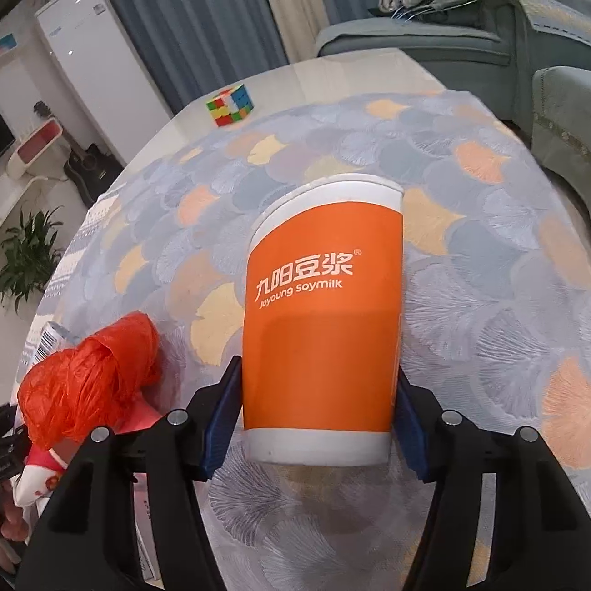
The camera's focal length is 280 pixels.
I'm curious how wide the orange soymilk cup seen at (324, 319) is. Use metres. 0.060 metres, roughly.
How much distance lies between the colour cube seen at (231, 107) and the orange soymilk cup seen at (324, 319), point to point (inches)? Estimated: 18.2 inches.
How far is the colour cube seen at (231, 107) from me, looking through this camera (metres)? Around 0.380 metres.
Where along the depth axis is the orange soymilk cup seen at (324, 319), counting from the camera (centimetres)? Its depth is about 8.8 centimetres.
